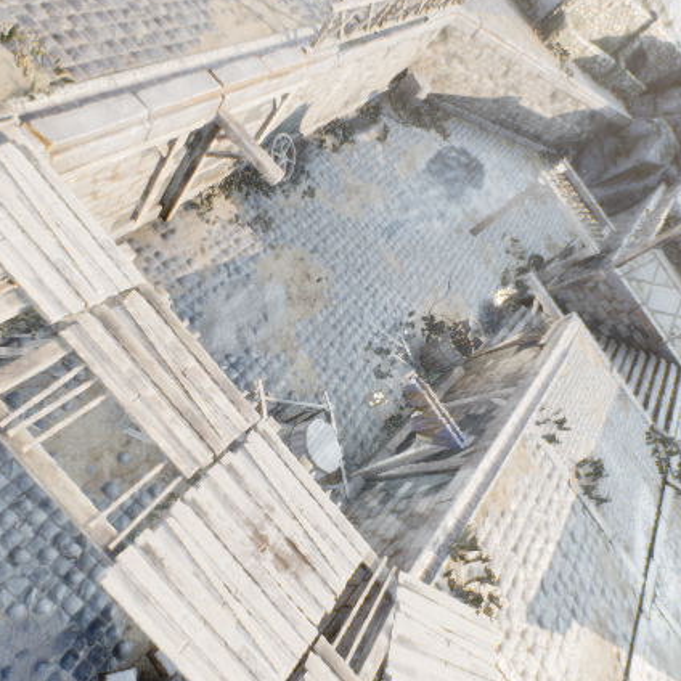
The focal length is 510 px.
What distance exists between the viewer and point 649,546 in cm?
1077

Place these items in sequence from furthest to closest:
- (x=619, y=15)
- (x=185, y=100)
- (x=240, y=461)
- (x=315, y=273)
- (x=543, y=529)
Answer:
1. (x=619, y=15)
2. (x=315, y=273)
3. (x=543, y=529)
4. (x=185, y=100)
5. (x=240, y=461)

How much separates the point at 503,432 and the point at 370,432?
3523 millimetres

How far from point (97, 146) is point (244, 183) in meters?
6.35

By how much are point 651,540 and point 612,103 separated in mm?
24699

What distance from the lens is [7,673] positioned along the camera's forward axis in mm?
6269

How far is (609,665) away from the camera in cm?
835

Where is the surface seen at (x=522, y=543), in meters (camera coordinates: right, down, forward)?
(2.96, 3.33, 8.37)

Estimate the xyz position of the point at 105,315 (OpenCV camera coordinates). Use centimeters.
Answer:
(-254, -26, 544)

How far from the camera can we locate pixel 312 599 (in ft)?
18.0

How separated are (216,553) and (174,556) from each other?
43 centimetres

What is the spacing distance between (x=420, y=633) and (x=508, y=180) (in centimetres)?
2152

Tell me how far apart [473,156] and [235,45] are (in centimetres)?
1524

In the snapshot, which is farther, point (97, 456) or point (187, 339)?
point (97, 456)

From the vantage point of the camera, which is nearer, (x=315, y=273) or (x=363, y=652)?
(x=363, y=652)

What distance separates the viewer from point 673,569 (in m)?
11.0

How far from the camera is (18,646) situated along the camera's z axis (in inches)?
254

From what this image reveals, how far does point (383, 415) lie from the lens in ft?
40.8

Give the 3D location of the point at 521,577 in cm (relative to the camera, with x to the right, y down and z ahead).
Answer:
(281, 372, 799)

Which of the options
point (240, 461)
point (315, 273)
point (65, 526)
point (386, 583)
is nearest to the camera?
point (240, 461)

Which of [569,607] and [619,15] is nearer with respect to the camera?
[569,607]

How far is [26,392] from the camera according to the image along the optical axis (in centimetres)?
788

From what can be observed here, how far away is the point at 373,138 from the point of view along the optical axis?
708 inches
